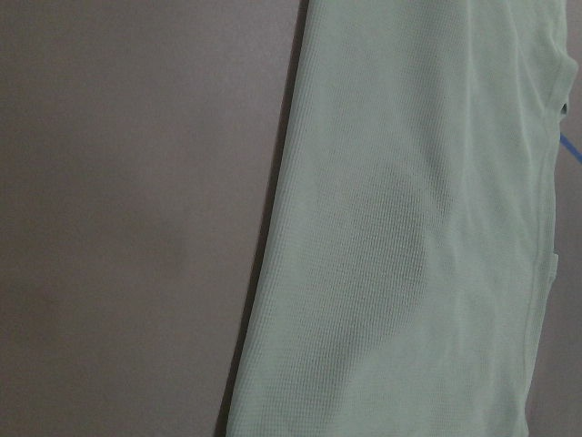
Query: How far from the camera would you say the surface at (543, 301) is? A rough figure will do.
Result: Roughly 0.42 meters
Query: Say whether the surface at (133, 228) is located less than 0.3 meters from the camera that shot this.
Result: Yep
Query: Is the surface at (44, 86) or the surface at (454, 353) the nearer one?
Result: The surface at (44, 86)
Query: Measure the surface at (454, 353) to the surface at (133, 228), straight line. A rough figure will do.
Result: Roughly 0.27 meters
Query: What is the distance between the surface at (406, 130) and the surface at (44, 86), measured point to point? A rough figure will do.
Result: Roughly 0.23 meters
